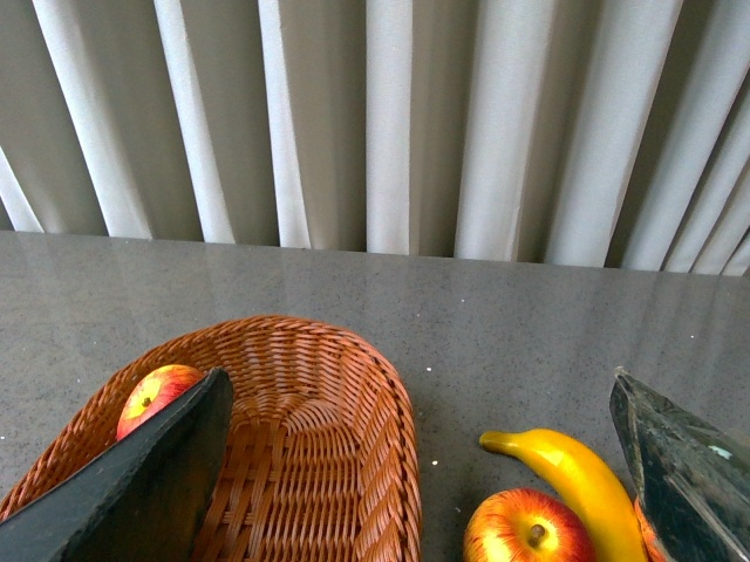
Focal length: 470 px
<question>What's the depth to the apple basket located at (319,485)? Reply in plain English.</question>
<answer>13 inches or so.</answer>
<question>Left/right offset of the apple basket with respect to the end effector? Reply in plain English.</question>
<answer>About 2 inches left.</answer>
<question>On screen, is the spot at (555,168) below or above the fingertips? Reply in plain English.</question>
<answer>In the image, the spot at (555,168) is above the fingertips.</answer>
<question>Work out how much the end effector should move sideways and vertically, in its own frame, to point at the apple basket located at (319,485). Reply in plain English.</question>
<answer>The gripper should go 2 inches left and 9 inches down.</answer>
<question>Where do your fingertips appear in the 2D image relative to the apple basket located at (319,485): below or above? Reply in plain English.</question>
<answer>The fingertips appear above the apple basket located at (319,485) in the 2D image.</answer>
